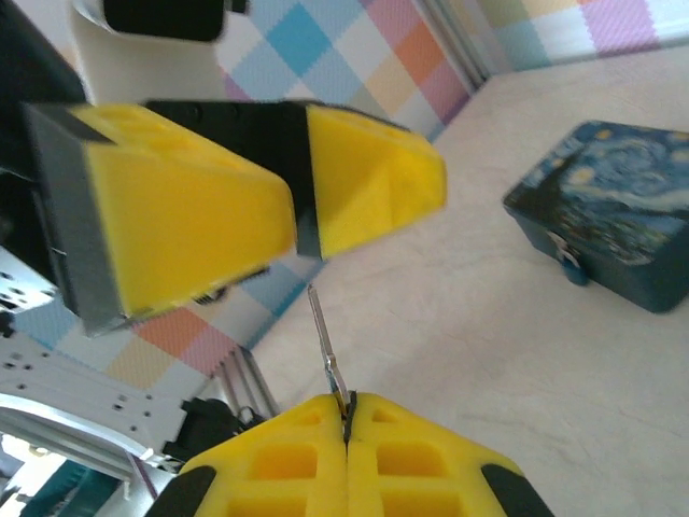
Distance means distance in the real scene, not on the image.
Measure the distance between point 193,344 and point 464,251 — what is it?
1.704ft

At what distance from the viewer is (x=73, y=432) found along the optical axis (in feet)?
2.315

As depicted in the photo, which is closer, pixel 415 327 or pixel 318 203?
pixel 318 203

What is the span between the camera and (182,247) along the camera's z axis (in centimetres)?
8.1

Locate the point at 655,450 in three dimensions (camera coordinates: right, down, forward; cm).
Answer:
(22.5, 13.6, 29.9)

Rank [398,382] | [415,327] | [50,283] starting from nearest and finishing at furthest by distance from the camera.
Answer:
[50,283]
[398,382]
[415,327]

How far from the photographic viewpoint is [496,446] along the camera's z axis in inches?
14.70

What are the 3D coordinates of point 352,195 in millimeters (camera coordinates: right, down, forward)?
(5, -22, 147)

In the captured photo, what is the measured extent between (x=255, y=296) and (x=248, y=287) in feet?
0.084

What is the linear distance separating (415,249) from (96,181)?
58.1 cm

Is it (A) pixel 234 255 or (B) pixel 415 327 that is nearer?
(A) pixel 234 255

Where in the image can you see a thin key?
(323, 329)

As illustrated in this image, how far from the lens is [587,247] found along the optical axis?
1.162 feet

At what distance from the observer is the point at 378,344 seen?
0.560 m

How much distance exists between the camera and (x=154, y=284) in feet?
0.271

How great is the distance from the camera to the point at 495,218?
0.561 m

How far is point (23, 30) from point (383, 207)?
15.8 cm

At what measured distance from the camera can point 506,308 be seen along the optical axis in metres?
0.459
